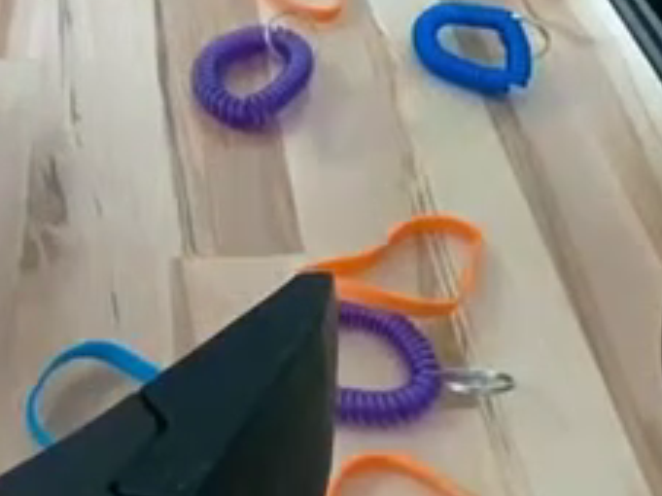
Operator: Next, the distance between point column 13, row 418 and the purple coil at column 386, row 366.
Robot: 4.1 inches.
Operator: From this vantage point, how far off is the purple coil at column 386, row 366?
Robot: 11.5 inches.
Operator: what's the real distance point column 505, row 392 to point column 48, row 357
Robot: 5.3 inches.
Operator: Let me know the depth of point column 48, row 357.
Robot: 11.0 inches.
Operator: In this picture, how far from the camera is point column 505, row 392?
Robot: 11.5 inches.
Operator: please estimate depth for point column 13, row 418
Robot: 10.4 inches.
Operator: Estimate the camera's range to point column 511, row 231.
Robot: 13.4 inches.
